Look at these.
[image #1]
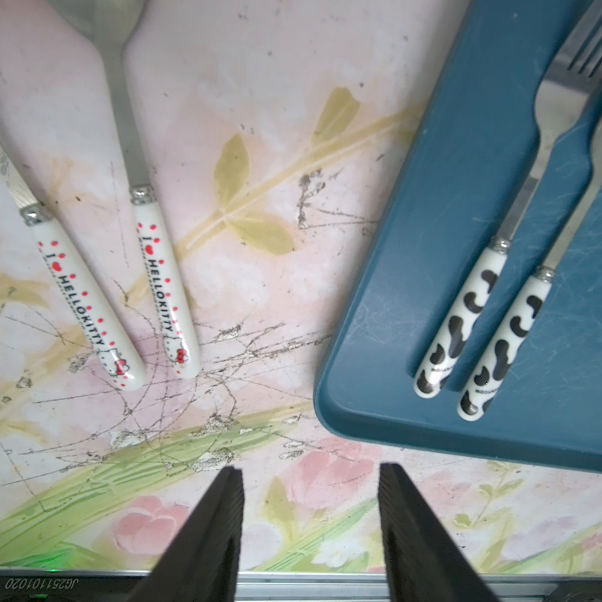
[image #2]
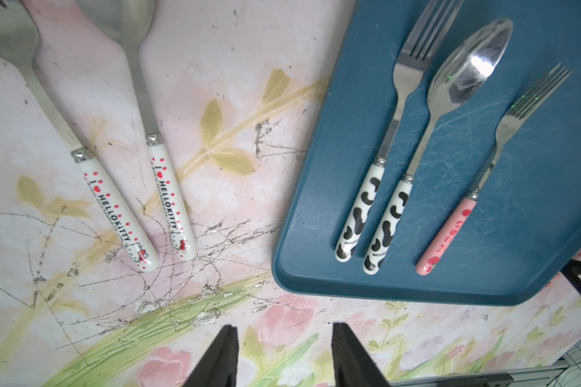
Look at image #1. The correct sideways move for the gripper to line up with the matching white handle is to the right.
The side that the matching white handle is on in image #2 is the left.
